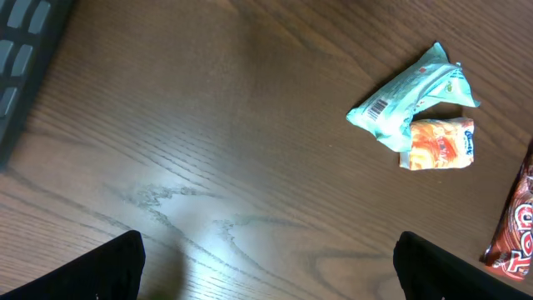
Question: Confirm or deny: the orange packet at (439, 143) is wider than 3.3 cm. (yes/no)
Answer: Yes.

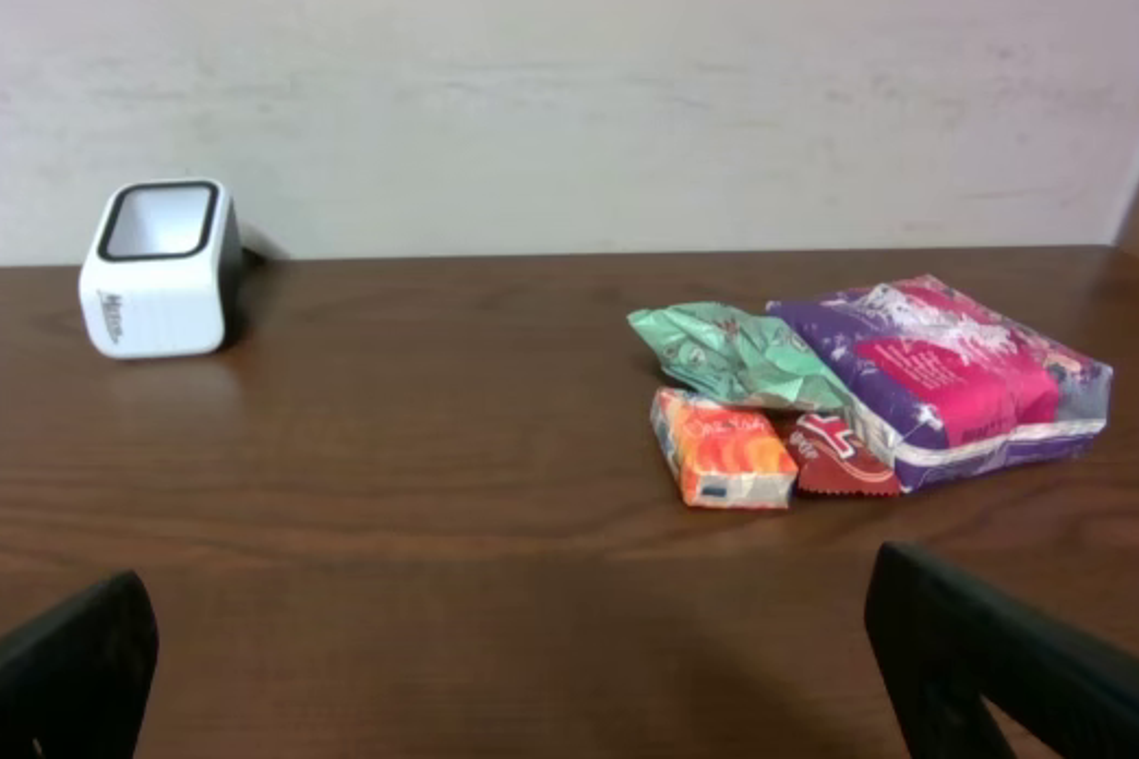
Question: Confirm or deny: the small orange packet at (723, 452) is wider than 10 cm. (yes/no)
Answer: No.

